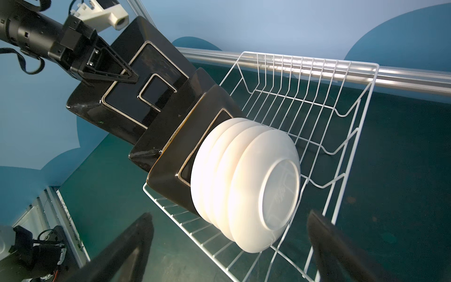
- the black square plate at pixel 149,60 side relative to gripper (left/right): left
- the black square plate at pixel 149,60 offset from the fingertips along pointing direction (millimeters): 251
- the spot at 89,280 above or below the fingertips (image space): below
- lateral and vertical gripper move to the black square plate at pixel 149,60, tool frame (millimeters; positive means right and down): -143, -67
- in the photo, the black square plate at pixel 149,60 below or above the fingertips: above
